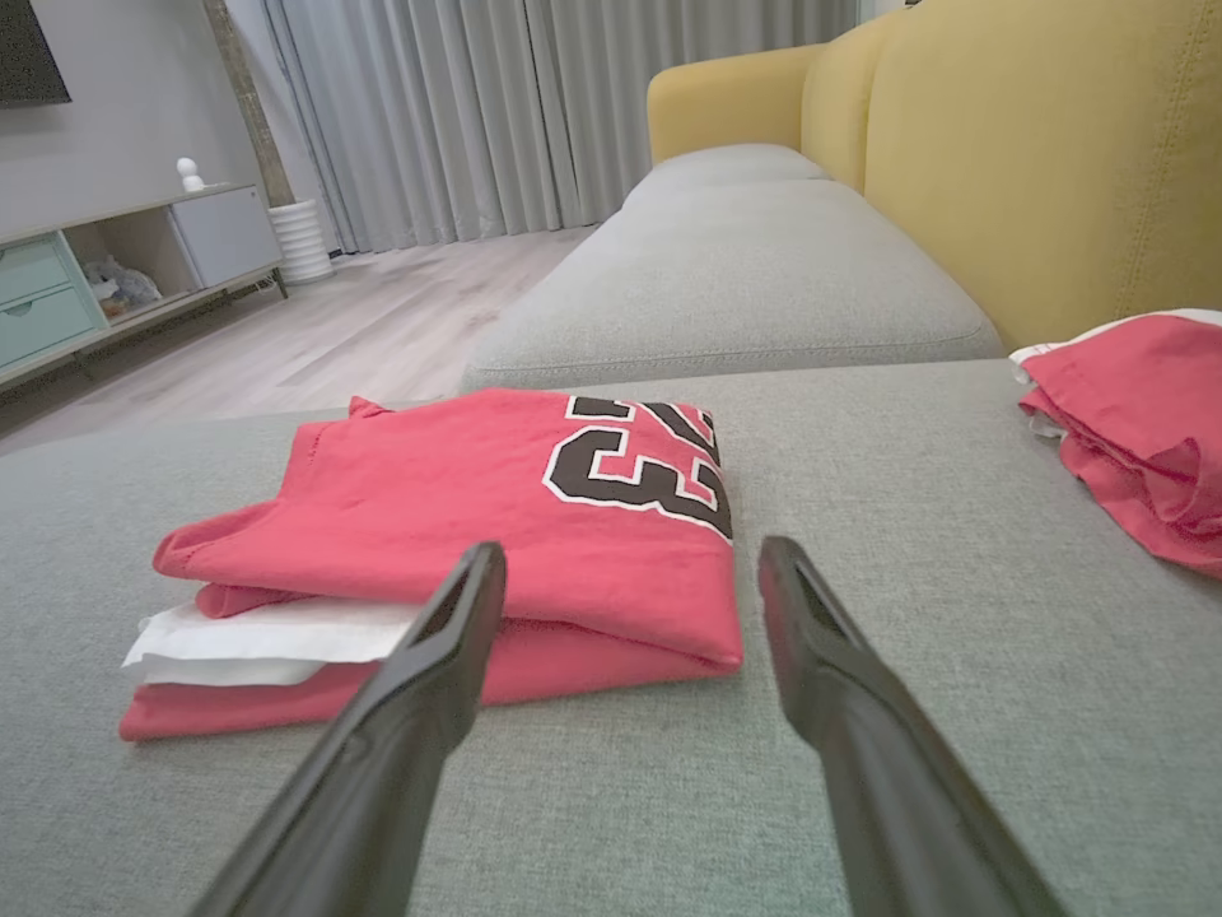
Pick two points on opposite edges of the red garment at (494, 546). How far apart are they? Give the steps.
Real size ~ 20.7 cm
Endpoints: (157, 568), (731, 531)
Apparent size = sqrt((731 - 157)**2 + (568 - 531)**2) = 575 px
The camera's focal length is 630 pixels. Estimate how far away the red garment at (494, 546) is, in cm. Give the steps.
Depth = focal length * real size / apparent size = 630 * 20.7 / 575 = 22.7 cm
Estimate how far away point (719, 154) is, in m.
2.103
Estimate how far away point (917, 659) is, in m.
0.197
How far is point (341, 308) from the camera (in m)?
2.505
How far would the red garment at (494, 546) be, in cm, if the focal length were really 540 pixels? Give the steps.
Depth = focal length * real size / apparent size = 540 * 20.7 / 575 = 19.4 cm
